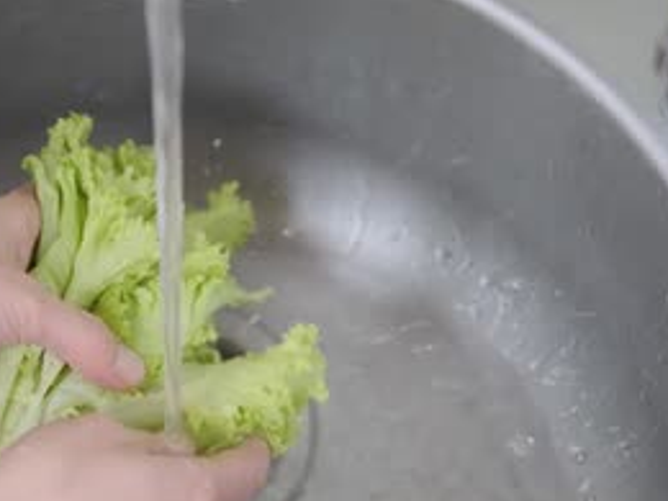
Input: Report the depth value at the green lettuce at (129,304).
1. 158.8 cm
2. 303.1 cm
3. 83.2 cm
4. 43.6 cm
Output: 3
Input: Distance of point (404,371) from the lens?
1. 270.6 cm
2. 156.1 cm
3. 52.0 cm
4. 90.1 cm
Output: 4
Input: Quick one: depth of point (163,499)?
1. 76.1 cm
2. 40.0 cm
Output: 1
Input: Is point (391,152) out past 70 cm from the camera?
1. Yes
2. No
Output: 1
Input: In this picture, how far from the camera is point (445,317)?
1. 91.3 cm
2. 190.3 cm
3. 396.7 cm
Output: 1
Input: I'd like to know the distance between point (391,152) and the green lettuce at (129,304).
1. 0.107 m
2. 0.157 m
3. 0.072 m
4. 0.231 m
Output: 2
